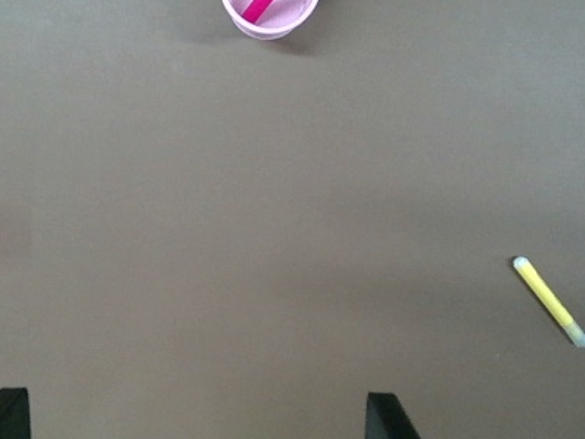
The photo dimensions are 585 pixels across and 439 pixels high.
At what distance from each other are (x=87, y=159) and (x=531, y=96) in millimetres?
481

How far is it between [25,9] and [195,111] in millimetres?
206

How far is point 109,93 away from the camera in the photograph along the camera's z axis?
59.3 centimetres

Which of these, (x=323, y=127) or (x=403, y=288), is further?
(x=403, y=288)

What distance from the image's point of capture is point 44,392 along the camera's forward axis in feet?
2.178

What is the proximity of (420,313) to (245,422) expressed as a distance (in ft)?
0.805

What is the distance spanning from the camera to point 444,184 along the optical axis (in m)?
0.642

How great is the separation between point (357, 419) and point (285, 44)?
0.442 meters

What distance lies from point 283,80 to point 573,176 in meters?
0.334

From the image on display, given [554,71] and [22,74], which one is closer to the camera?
[22,74]

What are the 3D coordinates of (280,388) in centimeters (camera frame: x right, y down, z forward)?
(-1.5, 20.0, 68.2)

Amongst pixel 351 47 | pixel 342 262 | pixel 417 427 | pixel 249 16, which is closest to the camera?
pixel 249 16

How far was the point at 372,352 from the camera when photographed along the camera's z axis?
26.76 inches

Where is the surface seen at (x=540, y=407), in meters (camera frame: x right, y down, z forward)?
(0.292, 0.223, 0.710)

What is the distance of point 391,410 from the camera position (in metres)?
0.141

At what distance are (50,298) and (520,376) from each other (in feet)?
1.827

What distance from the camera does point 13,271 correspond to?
628 millimetres

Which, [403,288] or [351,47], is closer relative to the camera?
[351,47]

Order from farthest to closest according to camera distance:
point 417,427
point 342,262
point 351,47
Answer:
point 417,427, point 342,262, point 351,47

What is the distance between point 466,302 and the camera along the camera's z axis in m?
0.674

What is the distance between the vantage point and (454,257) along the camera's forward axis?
66.1 cm

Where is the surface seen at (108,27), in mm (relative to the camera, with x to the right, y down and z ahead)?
(-193, -202, 578)

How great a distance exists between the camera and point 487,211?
0.653 metres
